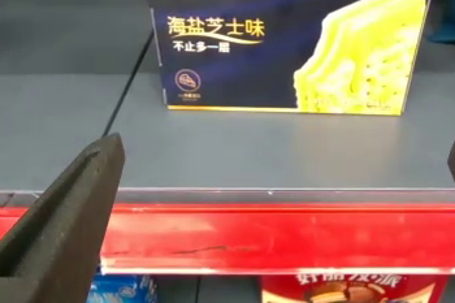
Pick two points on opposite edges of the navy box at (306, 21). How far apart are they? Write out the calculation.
Physical size ≈ 18.4 cm
Edges: (150, 17), (425, 25)
Size in pixels = √((425 − 150)² + (25 − 17)²) = 275 px
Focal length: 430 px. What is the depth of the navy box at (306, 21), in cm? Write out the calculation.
Distance from the camera = focal length × physical size ÷ size in pixels = 430 × 18.4 ÷ 275 = 28.8 cm
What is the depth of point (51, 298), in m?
0.079
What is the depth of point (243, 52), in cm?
29.4
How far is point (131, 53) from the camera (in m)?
0.381
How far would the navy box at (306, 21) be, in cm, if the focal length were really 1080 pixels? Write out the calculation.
Distance from the camera = focal length × physical size ÷ size in pixels = 1080 × 18.4 ÷ 275 = 72.3 cm
